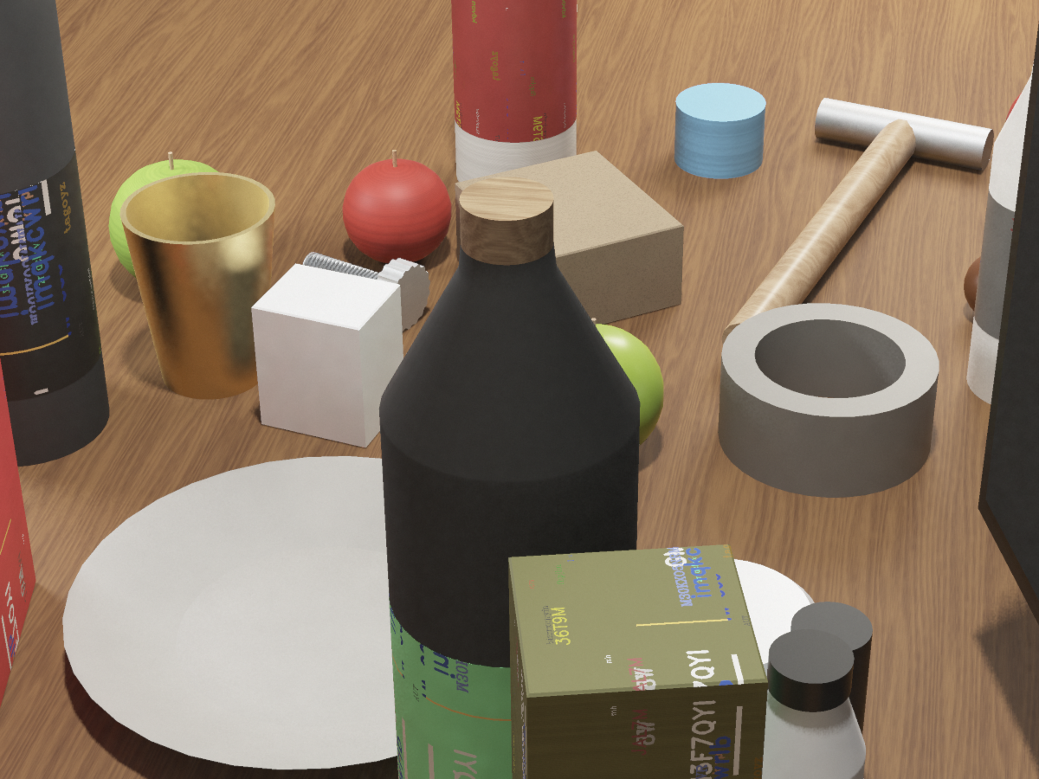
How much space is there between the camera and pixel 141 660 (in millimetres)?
979

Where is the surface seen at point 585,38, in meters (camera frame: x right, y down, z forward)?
(0.047, -0.251, 1.573)

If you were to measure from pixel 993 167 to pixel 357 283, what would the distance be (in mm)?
329

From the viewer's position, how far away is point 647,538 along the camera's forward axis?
1068 mm

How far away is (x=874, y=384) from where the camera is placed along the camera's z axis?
3.784 ft

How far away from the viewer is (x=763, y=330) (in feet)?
3.735

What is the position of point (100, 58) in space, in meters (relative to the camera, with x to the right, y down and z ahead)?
(-0.296, -0.233, 1.553)

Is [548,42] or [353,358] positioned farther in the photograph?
[548,42]

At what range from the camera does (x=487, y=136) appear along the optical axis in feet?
4.414

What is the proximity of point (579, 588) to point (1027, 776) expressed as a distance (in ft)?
1.123

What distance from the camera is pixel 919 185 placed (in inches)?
54.19

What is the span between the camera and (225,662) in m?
0.986

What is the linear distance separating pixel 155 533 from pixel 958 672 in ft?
1.239

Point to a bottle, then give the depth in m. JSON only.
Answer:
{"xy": [493, 473], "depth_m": 0.705}

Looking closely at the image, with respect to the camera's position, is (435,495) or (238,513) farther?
(238,513)

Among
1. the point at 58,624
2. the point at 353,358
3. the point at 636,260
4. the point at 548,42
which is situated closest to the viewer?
the point at 58,624

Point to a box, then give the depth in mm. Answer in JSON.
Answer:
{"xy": [326, 352], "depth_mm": 1113}

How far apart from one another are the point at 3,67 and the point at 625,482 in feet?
1.414

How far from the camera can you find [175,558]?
1.039 metres
